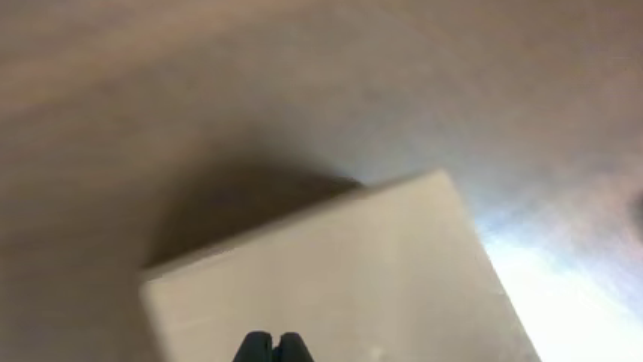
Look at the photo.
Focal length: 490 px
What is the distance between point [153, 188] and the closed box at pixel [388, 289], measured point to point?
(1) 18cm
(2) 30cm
1

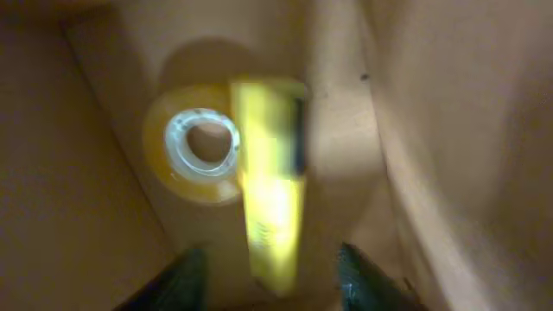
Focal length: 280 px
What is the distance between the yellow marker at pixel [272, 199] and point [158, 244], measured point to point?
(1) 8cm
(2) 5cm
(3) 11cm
1

